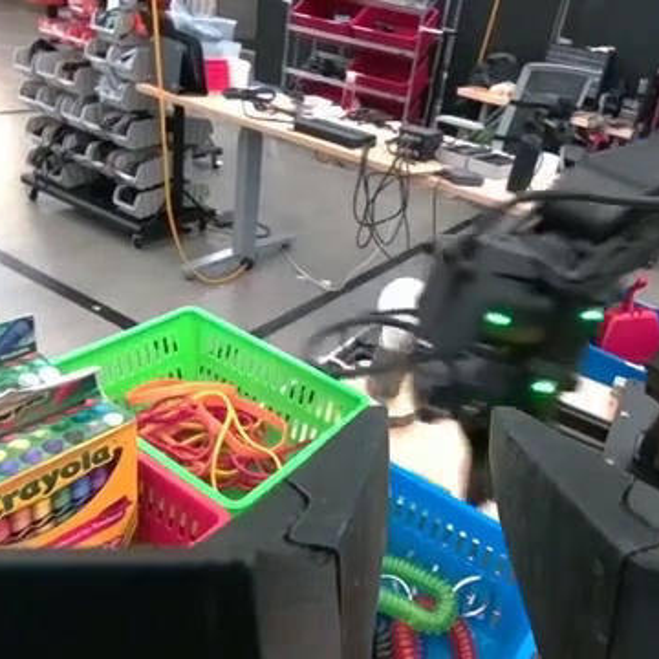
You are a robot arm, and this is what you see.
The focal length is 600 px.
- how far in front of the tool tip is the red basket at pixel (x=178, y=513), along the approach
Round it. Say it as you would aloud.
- Thirteen centimetres.
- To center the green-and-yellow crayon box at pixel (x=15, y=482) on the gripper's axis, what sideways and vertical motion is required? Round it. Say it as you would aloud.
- Left fourteen centimetres, down six centimetres.
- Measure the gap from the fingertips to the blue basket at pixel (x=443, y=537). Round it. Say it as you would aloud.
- Twenty centimetres.
